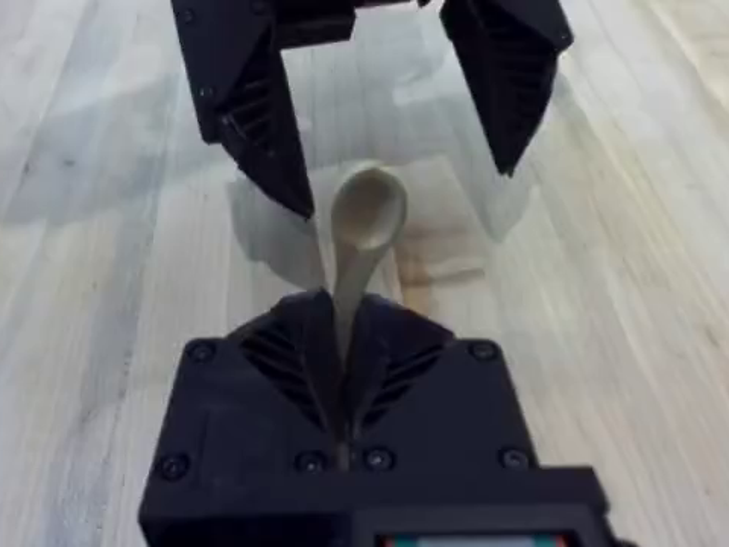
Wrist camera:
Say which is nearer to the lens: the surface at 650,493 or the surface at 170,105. the surface at 650,493
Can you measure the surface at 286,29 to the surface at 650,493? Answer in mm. 267 millimeters
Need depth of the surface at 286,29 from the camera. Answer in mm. 274 millimeters
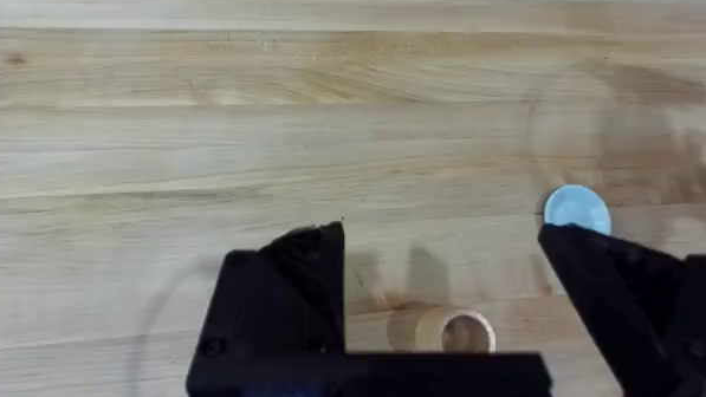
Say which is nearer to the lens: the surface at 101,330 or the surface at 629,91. the surface at 101,330
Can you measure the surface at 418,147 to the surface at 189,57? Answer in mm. 269 millimeters
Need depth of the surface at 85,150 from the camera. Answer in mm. 427 millimeters
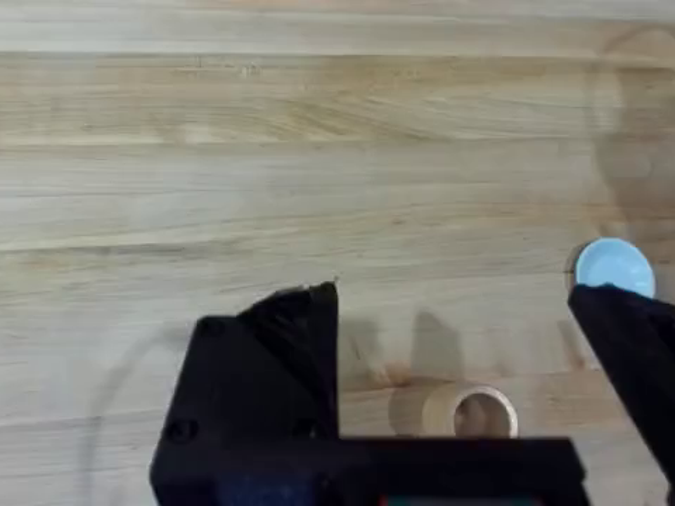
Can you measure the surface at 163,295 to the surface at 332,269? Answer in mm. 145 millimeters
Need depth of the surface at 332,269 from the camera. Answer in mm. 454 millimeters
